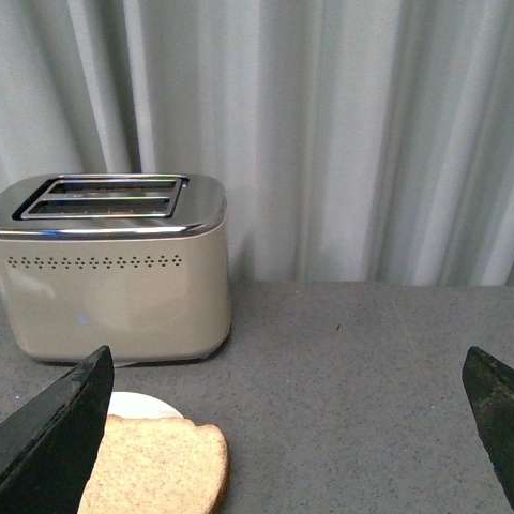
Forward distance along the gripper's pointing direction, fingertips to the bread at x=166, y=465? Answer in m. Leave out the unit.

0.146

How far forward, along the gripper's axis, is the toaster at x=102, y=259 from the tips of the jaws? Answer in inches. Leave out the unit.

10.9

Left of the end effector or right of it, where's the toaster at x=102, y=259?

left

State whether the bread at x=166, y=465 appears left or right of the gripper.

left

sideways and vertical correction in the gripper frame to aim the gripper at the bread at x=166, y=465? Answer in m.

left by 0.074 and down by 0.255

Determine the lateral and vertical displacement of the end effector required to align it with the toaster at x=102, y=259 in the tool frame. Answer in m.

left by 0.145 and down by 0.132

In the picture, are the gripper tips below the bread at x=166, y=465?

no

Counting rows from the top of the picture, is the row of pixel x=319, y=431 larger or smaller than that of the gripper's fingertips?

larger

